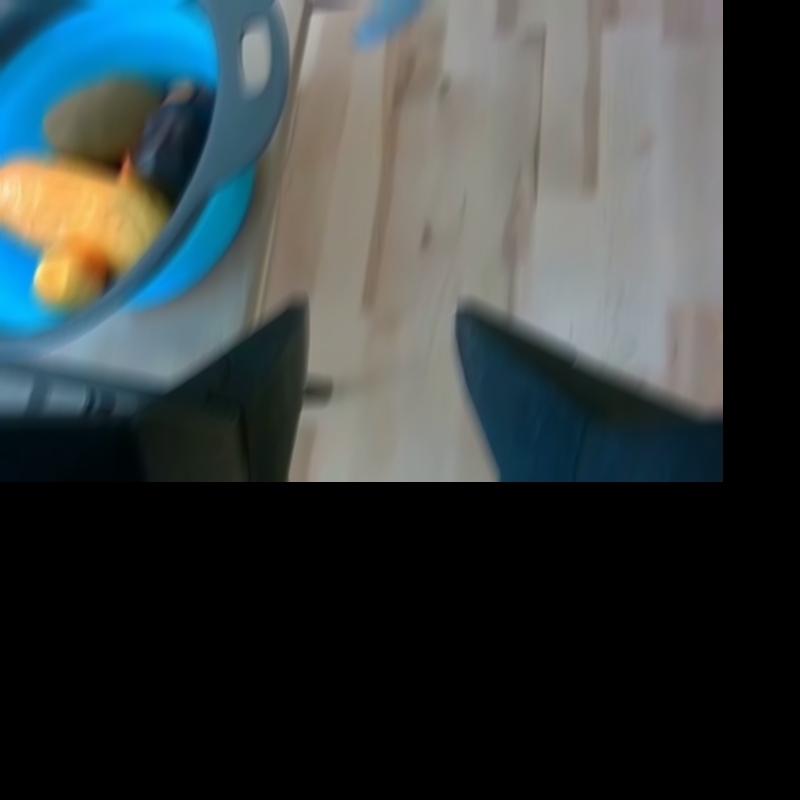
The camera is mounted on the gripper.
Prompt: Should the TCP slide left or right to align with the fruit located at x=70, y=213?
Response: Left.

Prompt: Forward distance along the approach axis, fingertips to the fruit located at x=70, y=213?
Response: 107mm.

